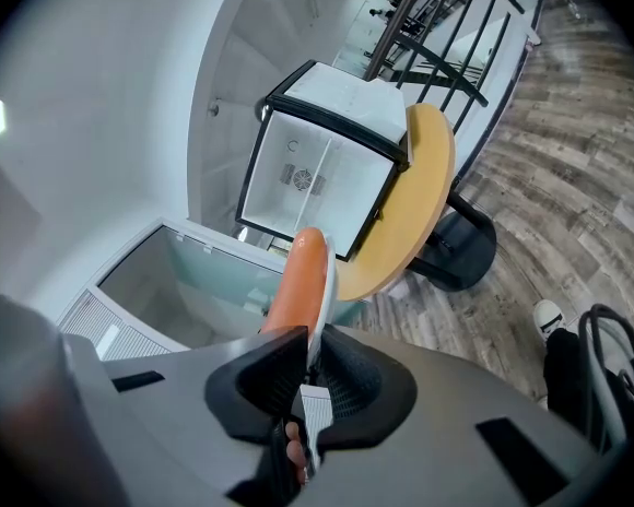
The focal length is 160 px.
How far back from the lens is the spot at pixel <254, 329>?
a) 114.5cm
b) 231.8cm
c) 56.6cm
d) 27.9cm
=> b) 231.8cm
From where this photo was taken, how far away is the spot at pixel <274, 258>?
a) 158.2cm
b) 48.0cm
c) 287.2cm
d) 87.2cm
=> a) 158.2cm
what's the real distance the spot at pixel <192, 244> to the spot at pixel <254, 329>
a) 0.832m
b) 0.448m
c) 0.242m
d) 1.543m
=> d) 1.543m
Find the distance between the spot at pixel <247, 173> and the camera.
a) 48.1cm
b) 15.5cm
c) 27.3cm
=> a) 48.1cm
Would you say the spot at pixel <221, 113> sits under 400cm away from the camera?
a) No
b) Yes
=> b) Yes
